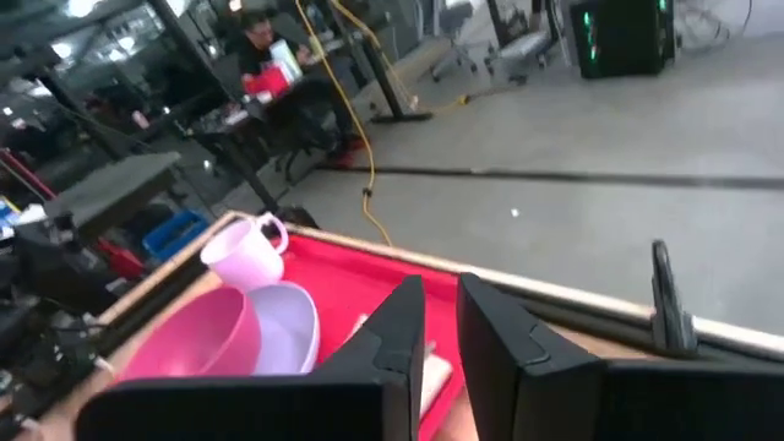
Along the tool's pointing axis, how far past the tip is the tray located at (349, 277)? Round it. Say it as you would aloud.
fifteen inches

In this wrist-cam shot, is the tray on the left or the right side of the fingers?
left

